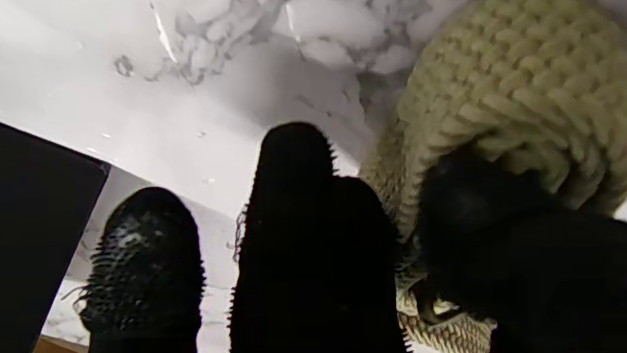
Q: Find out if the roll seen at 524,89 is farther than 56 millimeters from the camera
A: yep
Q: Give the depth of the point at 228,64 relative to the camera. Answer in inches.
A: I'd estimate 5.3 inches.
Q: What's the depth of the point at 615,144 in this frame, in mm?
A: It's about 86 millimeters away.
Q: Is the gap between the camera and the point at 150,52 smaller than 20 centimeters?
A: yep
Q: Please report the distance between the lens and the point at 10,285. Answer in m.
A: 0.160 meters or so.
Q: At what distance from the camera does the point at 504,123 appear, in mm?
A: I'd say 90 millimeters.
